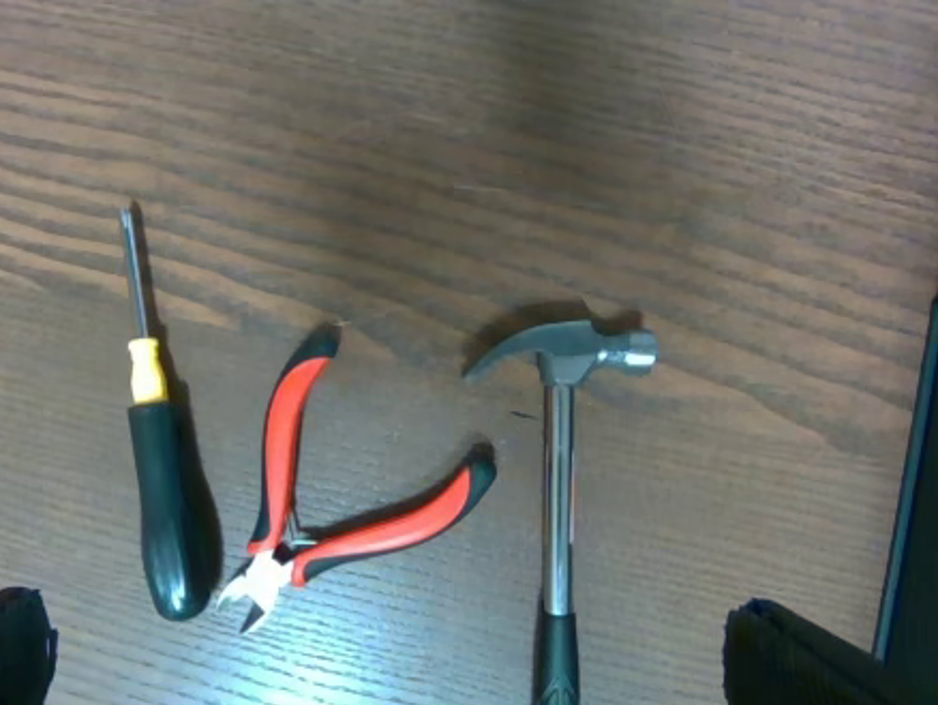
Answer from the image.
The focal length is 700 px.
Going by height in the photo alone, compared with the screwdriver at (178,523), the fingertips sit lower.
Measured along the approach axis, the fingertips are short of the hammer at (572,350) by 15.4 centimetres.
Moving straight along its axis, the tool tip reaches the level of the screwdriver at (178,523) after 12.3 centimetres.
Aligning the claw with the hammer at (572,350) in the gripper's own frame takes 6.4 centimetres to the right and 2.4 centimetres down.
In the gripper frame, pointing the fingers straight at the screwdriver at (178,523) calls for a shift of 7.2 centimetres to the left and 7.6 centimetres down.
